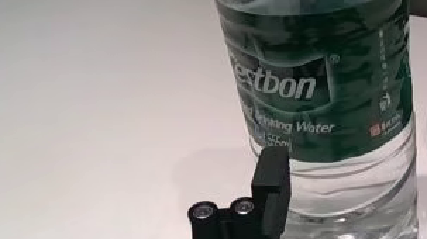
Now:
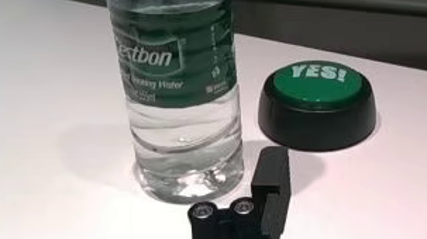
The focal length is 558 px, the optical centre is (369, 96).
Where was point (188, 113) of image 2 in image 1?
[342, 167]
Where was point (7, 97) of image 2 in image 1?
[123, 107]
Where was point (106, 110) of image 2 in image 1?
[231, 131]
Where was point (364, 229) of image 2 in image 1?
out of view
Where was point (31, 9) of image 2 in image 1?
out of view
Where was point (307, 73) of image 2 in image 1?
out of view
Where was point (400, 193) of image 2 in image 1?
out of view
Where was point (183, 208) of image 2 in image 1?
out of view
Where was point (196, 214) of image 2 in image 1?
on the gripper
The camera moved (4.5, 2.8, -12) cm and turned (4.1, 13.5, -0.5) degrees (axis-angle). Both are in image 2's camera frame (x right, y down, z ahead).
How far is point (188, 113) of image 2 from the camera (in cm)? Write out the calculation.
Match in image 1: (342, 167)
Lens distortion: small
With the camera's turn undone = (342, 167) rotated by (-4.1, -13.5, 0.5) degrees = (204, 211)
Parallax in y = 211 - 113 = 98 px
Pixels from centre = 211 - 96 = 115 px
Depth = (focal length × move down - pixels from centre × move ahead) / parallax = (558 × 2.8 - 115 × (-12)) / 98 = (1562.4 - (-1380)) / 98 = 2942.4 / 98 = 30.0 cm
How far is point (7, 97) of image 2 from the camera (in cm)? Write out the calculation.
Match in image 1: (123, 107)
Lens distortion: too large to triangulate
Estimated depth ≈ 42.6 cm
